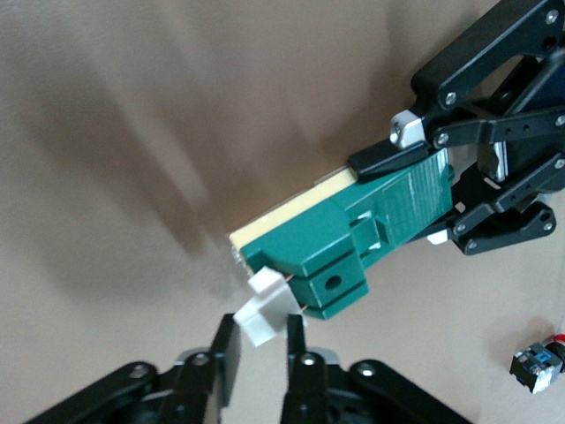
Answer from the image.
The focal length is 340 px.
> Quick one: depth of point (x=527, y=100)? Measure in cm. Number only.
16.0
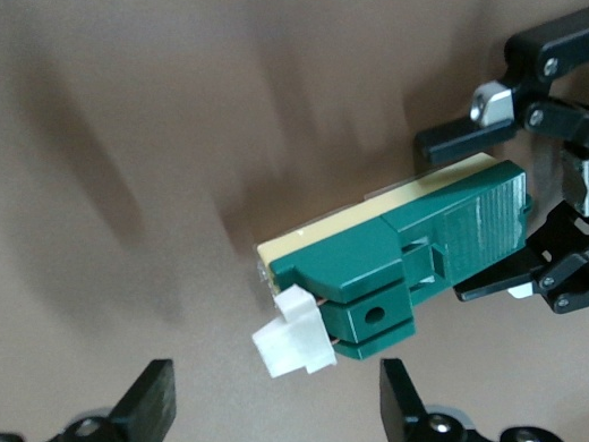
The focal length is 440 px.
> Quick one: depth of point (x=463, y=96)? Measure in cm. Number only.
19.5
